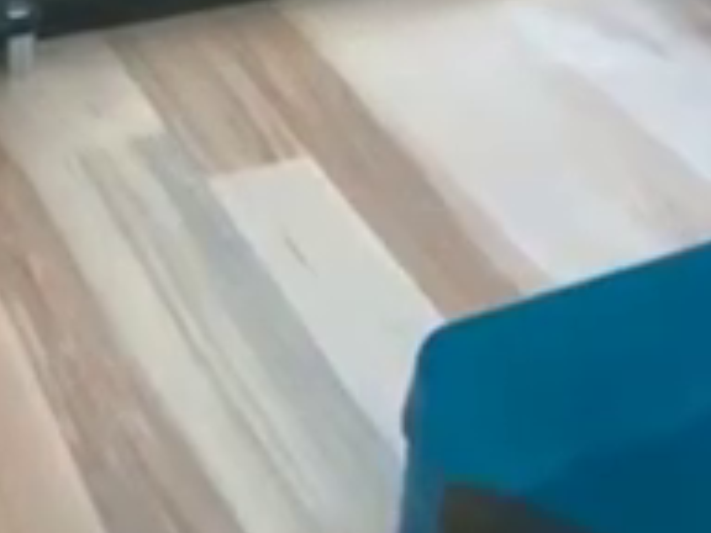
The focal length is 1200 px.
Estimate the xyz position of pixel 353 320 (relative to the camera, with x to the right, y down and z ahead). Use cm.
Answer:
(-0.2, 1.7, 39.7)

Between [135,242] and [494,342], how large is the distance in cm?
14.3

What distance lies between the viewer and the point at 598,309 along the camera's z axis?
33.2cm

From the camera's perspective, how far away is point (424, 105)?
1.634ft

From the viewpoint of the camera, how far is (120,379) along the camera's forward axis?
0.360 m

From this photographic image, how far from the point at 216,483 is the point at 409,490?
0.059 metres

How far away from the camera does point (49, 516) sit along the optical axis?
1.043 ft

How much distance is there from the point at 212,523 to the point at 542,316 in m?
0.101

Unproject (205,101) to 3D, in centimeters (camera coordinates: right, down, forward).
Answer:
(-5.9, -6.4, 47.6)

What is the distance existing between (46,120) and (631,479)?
23.9cm

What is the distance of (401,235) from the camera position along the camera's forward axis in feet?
1.424

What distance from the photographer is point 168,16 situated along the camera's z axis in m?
0.519

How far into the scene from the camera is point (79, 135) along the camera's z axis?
0.448 metres

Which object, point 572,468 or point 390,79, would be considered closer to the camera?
point 572,468

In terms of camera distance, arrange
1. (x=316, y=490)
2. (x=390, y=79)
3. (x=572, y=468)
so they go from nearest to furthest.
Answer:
(x=316, y=490)
(x=572, y=468)
(x=390, y=79)

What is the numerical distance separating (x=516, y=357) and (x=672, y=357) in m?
0.061

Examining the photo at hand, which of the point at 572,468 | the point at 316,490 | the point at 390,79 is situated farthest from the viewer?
the point at 390,79

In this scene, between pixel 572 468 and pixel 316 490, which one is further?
pixel 572 468

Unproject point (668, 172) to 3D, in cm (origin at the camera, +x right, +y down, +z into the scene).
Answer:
(11.0, -3.4, 48.8)

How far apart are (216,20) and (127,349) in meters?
0.201

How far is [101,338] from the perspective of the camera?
0.371 metres

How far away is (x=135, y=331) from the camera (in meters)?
0.376
